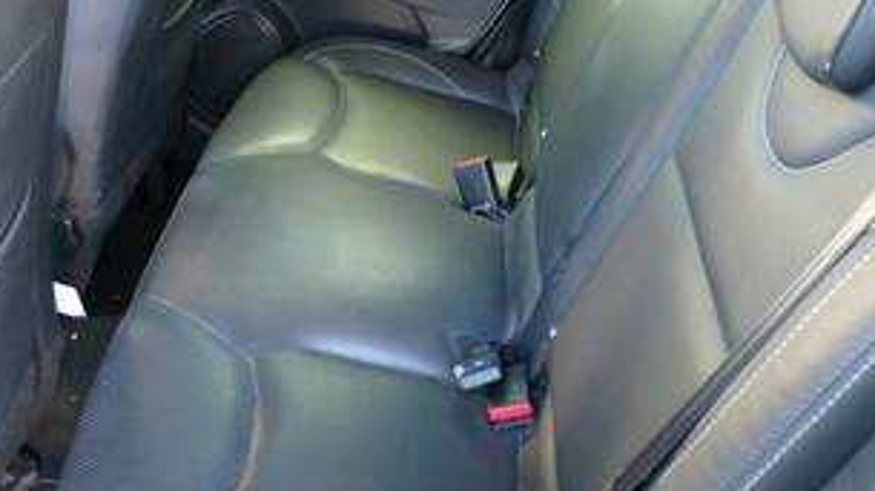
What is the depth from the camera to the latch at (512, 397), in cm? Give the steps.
Edge pixels: (511, 366), (511, 428)
True size across the line of sight ≈ 7.4 cm
Size in the image = 428 − 366 = 62 px
Focal length ≈ 950 px
Distance from the camera = focal length × true size ÷ size in the image = 950 × 7.4 ÷ 62 = 113.4 cm
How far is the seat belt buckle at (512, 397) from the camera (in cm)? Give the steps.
Edge pixels: (510, 367), (509, 428)
True size across the line of sight ≈ 7.4 cm
Size in the image = √((510 − 509)² + (428 − 367)²) = 61 px
Distance from the camera = focal length × true size ÷ size in the image = 950 × 7.4 ÷ 61 = 115.2 cm
